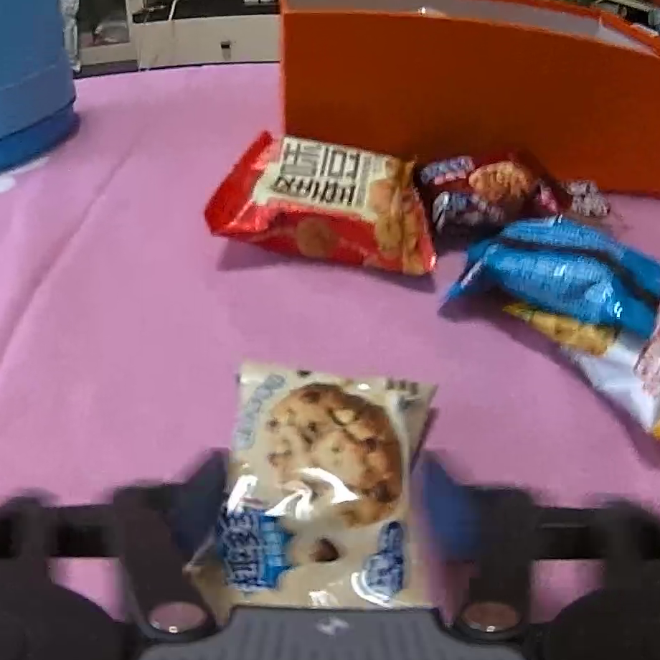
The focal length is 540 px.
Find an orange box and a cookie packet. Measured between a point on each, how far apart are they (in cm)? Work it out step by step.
Orange box: pixel (429, 72), depth ≈ 25.3 cm
Cookie packet: pixel (293, 196), depth ≈ 23.5 cm
Gap across the image ≈ 10.0 cm
Depth gap = 25.3 - 23.5 = 1.8 cm
Straight-line distance = √(gap across the image² + depth gap²) = √(10.0² + 1.8²) = 10.2 cm
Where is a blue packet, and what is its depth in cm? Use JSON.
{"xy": [553, 264], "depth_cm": 19.3}
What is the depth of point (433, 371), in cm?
20.1
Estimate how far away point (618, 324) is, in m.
0.18
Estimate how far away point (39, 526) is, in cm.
7.8
